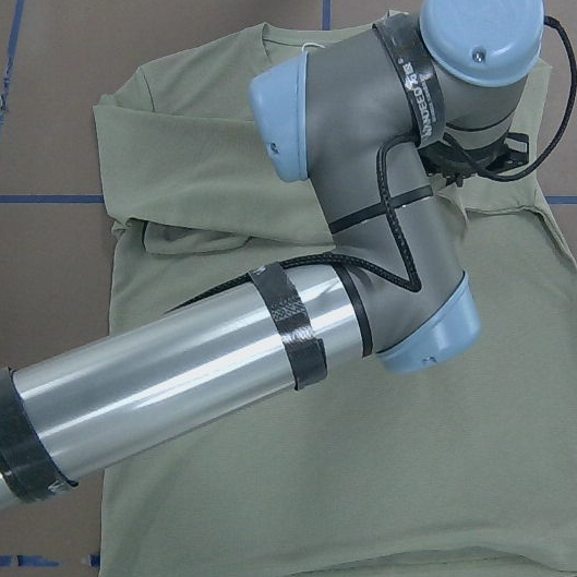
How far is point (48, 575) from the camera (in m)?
0.751
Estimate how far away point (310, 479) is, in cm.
78.3
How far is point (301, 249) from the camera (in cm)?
86.0
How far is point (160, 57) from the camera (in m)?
0.958
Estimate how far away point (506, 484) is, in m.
0.785
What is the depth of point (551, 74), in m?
0.961
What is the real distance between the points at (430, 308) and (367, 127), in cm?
12.2
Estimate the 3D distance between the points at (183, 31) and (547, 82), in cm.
46.7
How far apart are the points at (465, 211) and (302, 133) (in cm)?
43.3
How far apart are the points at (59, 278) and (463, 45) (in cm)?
57.6
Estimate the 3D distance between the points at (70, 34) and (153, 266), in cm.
34.8
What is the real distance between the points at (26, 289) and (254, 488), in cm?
34.2
